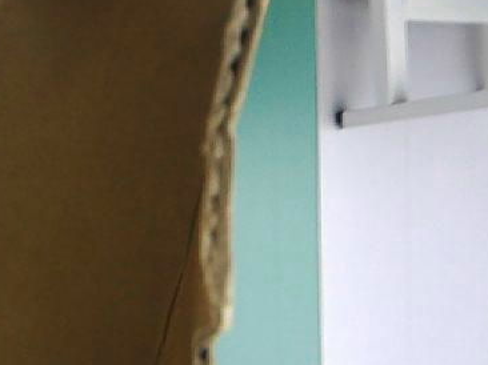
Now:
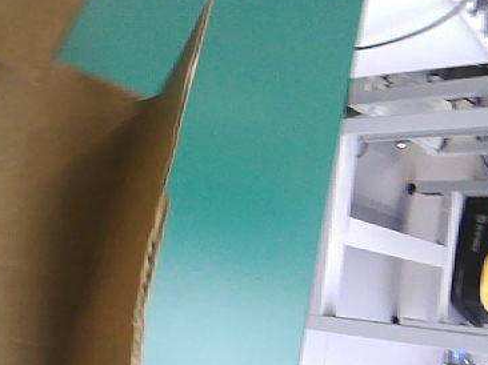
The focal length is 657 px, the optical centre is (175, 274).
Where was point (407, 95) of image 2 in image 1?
out of view
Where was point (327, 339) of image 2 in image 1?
[404, 129]
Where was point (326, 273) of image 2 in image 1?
[389, 55]
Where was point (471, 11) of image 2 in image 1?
out of view
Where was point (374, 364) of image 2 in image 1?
[462, 148]
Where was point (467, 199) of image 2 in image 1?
out of view
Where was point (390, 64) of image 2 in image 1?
out of view
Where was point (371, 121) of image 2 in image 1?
out of view
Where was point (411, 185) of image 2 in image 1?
out of view
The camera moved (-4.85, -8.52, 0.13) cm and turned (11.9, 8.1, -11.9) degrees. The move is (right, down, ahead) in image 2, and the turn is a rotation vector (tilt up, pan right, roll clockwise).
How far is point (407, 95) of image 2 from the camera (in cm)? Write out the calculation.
Match in image 1: out of view, so can't triangulate
Estimated depth ≈ 163.3 cm
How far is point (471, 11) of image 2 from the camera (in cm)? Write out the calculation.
Match in image 1: out of view, so can't triangulate
Estimated depth ≈ 133.2 cm
